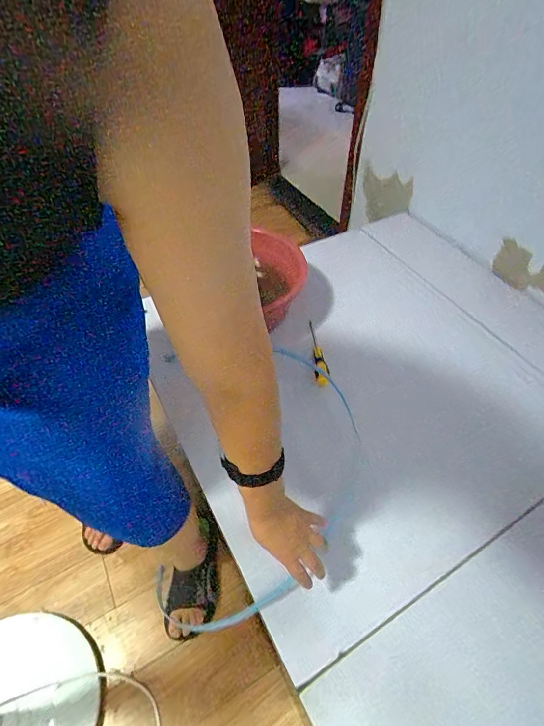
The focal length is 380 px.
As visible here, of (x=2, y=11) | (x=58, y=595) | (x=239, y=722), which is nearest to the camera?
(x=2, y=11)

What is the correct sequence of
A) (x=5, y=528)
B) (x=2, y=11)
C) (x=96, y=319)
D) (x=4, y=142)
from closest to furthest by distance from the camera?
(x=2, y=11)
(x=4, y=142)
(x=96, y=319)
(x=5, y=528)

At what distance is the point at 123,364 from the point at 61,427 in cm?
13.1

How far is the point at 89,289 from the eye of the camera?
47.1 centimetres

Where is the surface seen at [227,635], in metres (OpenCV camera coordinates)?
(-0.100, 0.618, 0.838)

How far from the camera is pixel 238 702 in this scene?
0.76 m

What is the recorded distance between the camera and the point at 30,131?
35.2 cm

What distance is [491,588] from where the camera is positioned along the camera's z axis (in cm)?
55.9

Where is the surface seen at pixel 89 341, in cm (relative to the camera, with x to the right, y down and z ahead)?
(-24.2, -2.7, 51.4)

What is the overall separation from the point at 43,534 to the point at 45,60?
3.384ft

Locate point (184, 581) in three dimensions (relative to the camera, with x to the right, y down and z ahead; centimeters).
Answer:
(-20.1, 50.8, 86.5)

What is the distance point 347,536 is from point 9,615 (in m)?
0.82

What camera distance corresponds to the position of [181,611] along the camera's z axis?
0.84 meters

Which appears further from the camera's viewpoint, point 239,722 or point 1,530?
point 1,530

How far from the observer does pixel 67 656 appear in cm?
80.4

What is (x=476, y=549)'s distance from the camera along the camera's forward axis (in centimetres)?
57.5

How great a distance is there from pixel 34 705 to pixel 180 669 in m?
0.28

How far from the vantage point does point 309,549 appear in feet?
1.67

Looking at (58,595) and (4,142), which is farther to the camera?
(58,595)

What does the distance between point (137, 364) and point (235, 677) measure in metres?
0.72

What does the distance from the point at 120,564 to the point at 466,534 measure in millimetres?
798

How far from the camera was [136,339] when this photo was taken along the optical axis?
532 millimetres
